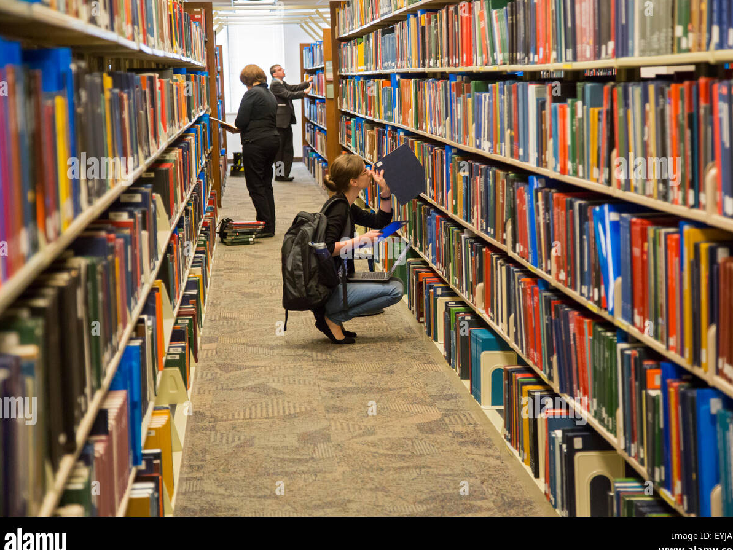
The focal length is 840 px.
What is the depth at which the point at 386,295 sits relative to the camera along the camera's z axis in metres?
4.91

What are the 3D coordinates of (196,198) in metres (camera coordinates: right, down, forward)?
(-1.26, -0.56, 6.21)

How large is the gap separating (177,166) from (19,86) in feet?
10.6

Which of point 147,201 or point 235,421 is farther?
point 235,421

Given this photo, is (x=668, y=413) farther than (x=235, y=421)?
No

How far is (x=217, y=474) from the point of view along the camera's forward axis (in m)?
3.27

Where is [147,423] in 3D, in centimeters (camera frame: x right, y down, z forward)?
(-72, 48, 274)

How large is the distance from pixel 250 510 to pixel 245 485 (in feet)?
0.71

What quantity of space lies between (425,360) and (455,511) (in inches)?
68.7

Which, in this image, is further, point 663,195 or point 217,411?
point 217,411

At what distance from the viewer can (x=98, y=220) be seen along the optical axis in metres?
2.48

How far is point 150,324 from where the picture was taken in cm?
294

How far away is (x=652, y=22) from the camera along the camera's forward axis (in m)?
2.15

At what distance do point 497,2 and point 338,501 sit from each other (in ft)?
7.33

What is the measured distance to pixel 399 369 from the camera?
4497 millimetres

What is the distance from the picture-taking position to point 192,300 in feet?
15.9

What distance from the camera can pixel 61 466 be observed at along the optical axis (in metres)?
1.56

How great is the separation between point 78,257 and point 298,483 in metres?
1.55

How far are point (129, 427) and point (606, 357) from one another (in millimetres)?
1415

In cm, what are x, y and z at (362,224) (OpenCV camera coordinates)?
(-2, -30, 501)

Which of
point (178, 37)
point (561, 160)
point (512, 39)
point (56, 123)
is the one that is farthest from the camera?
point (178, 37)

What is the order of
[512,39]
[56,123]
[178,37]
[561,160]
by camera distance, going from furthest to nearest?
[178,37], [512,39], [561,160], [56,123]

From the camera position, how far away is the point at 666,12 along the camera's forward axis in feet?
6.84
